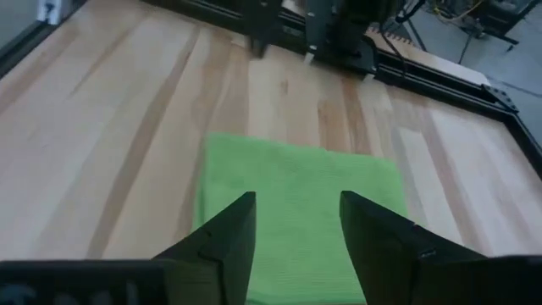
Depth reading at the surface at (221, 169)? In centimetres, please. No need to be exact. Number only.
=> 26
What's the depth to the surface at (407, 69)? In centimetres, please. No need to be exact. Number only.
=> 49
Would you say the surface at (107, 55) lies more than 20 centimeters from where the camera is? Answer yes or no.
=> yes
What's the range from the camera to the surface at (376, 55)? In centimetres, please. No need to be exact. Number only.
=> 46
